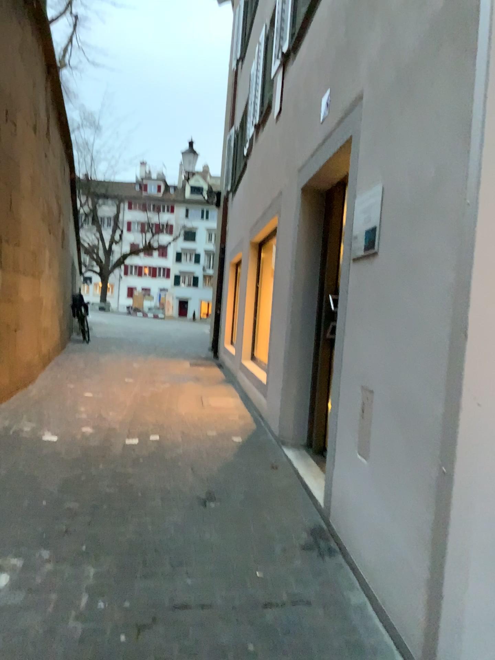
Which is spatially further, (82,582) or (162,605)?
(82,582)

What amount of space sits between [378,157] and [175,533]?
6.71ft

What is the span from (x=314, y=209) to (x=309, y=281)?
59 centimetres

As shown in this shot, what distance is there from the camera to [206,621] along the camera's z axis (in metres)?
2.02

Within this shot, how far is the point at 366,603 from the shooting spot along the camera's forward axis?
2.19 m

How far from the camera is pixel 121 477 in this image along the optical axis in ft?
11.4

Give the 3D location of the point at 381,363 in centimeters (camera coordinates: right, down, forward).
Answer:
(56, 17, 231)

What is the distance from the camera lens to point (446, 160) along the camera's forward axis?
72.0 inches

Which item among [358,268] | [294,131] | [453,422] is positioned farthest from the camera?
[294,131]

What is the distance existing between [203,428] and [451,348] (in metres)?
3.33

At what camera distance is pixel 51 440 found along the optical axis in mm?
4148

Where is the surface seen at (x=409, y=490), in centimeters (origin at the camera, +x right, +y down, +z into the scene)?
(57, 59, 193)

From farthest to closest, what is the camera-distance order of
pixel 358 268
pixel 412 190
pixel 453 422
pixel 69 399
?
1. pixel 69 399
2. pixel 358 268
3. pixel 412 190
4. pixel 453 422

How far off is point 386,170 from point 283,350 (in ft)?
7.46

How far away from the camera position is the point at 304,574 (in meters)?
2.39

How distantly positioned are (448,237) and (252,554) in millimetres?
1676

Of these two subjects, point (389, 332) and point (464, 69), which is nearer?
point (464, 69)

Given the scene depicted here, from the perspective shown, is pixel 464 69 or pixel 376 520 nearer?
pixel 464 69

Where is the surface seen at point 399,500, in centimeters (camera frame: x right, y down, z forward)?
(56, 65, 201)

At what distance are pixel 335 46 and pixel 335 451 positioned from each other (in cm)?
247

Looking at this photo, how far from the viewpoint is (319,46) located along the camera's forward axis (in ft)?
13.1

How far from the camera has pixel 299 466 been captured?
374 cm

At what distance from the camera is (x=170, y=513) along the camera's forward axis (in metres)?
2.96
